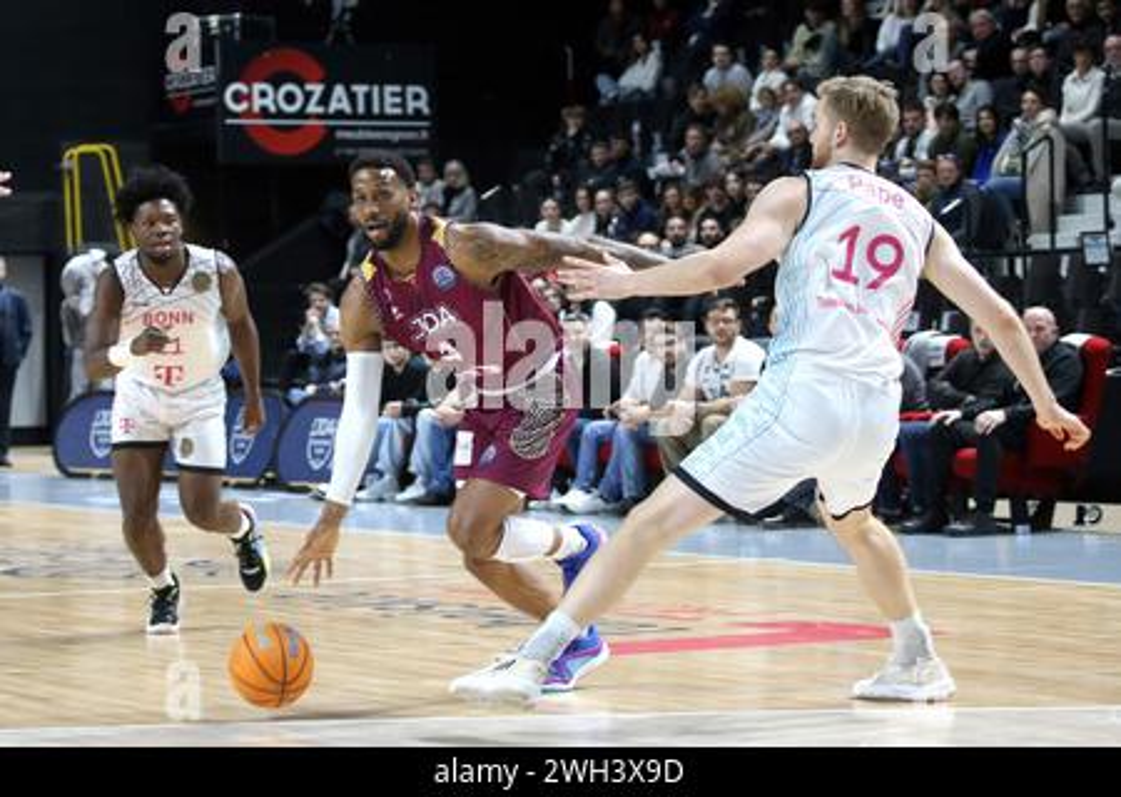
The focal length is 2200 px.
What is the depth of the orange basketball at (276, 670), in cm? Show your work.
Opposite edges: (271, 621), (271, 709)
Real size ≈ 27.8 cm
Size in pixels = 709 - 621 = 88 px
Distance = focal length · real size / size in pixels = 2200 · 27.8 / 88 = 695.0 cm
